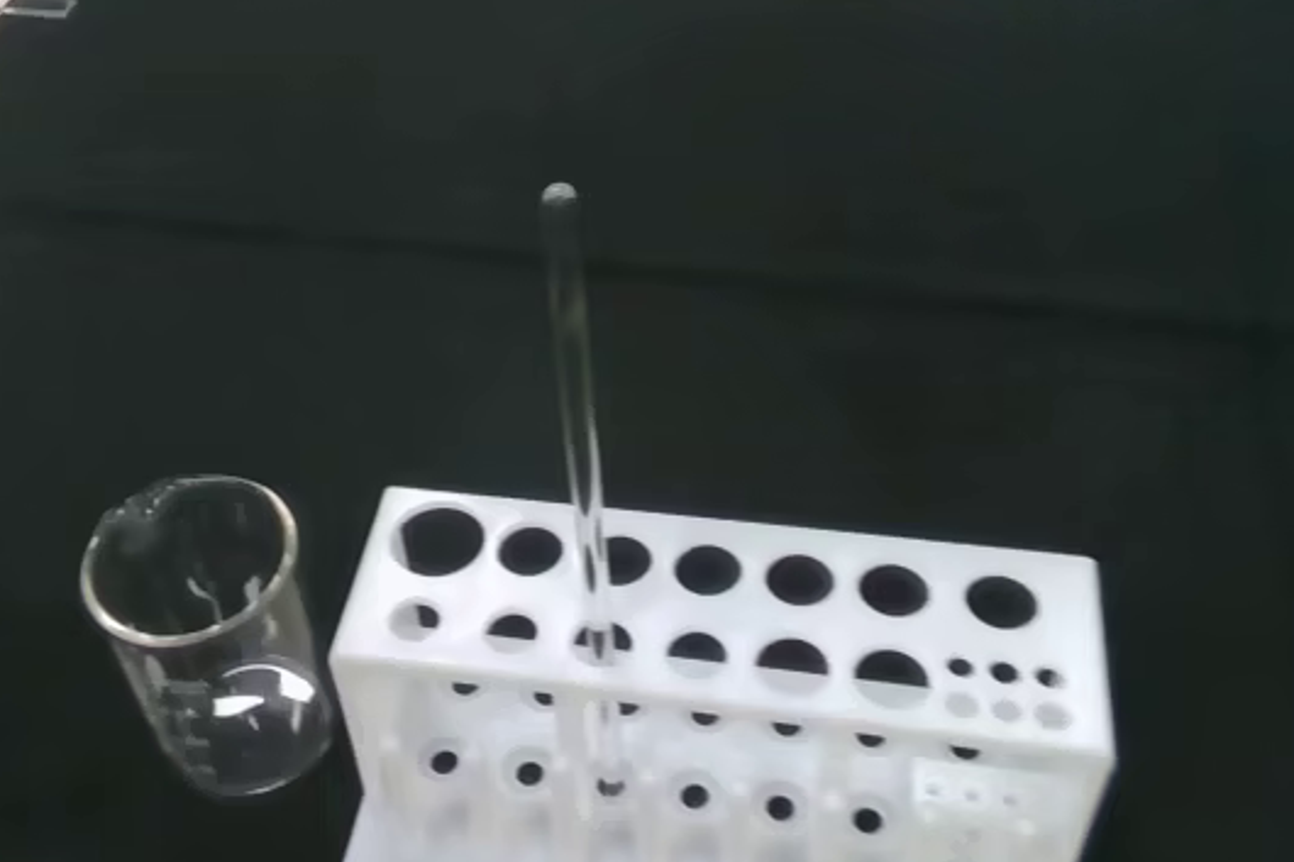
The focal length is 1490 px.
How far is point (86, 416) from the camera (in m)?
0.662
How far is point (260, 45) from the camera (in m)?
0.874
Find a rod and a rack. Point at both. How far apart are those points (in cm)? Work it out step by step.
Rod: pixel (582, 455), depth ≈ 40.1 cm
Rack: pixel (719, 736), depth ≈ 52.0 cm
Difference in the image plane ≈ 11.4 cm
Depth difference = 52.0 - 40.1 = 11.9 cm
Straight-line distance = √(difference in the image plane² + depth difference²) = √(11.4² + 11.9²) = 16.5 cm
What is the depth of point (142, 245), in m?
0.747
